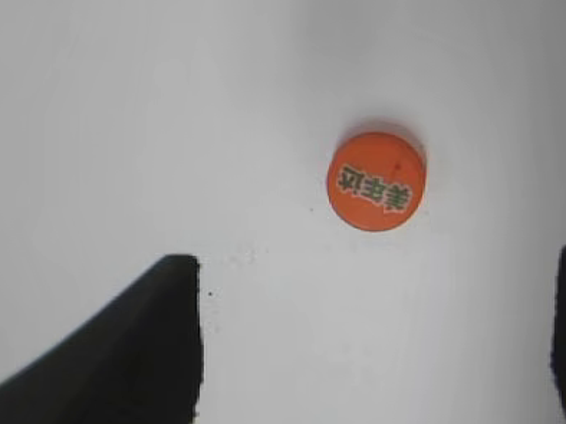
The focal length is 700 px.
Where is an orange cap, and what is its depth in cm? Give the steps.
Position in the image: (375, 180)
Edge pixels: (376, 132), (376, 230)
Apparent span = 230 - 132 = 98 px
Real span ≈ 2.8 cm
Distance = focal length × real span / apparent span = 700 × 2.8 / 98 = 20.0 cm
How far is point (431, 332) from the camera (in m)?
0.22
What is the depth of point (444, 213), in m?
0.21
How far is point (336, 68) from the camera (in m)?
0.21
